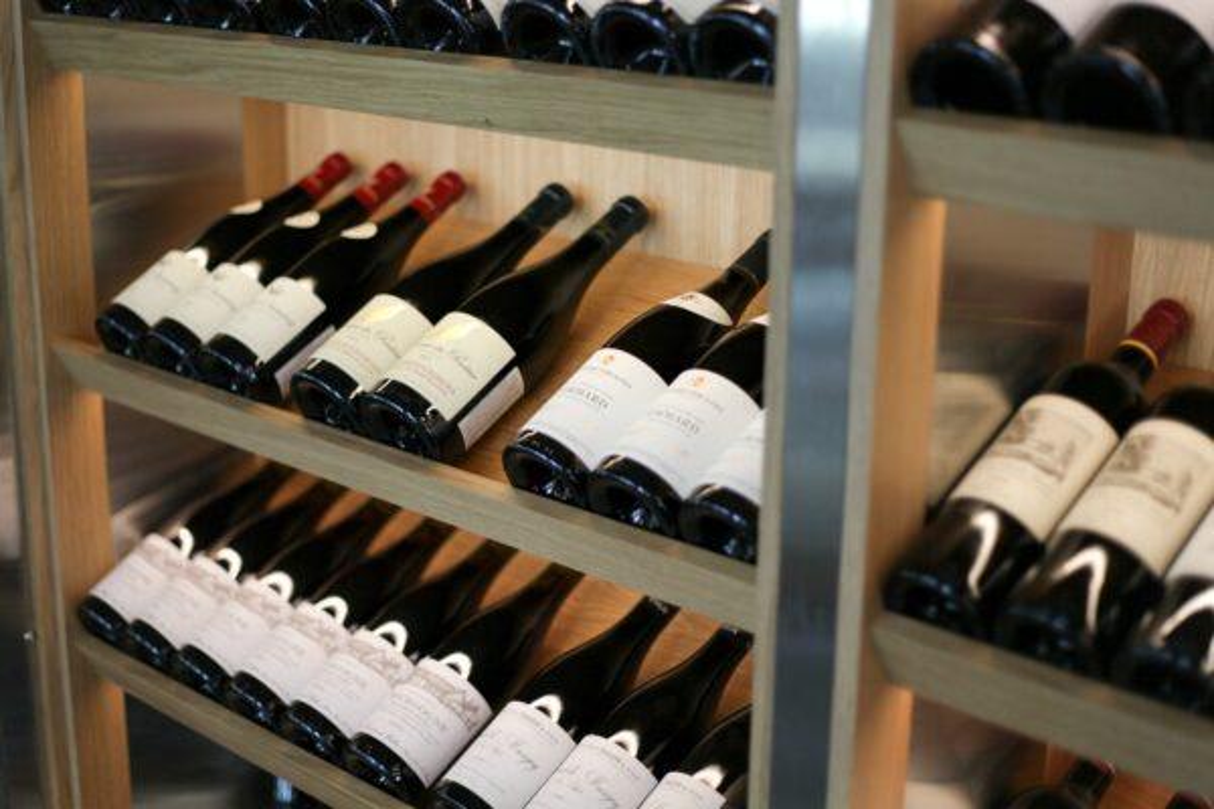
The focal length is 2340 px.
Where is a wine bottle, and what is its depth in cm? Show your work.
Position in the image: (1026, 482)
Endpoints: (917, 615), (1176, 304)
Apparent size = √((1176 - 917)² + (615 - 304)²) = 405 px
Actual size ≈ 24.8 cm
Depth = focal length · actual size / apparent size = 2340 · 24.8 / 405 = 143.3 cm
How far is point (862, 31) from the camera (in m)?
1.347
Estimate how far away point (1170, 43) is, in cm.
129.9
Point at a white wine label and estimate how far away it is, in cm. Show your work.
Position in the image: (1041, 462)
Endpoints: (988, 502), (1097, 413)
Apparent size = √((1097 - 988)² + (502 - 413)²) = 141 px
Actual size ≈ 8.6 cm
Depth = focal length · actual size / apparent size = 2340 · 8.6 / 141 = 142.7 cm
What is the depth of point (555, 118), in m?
1.537
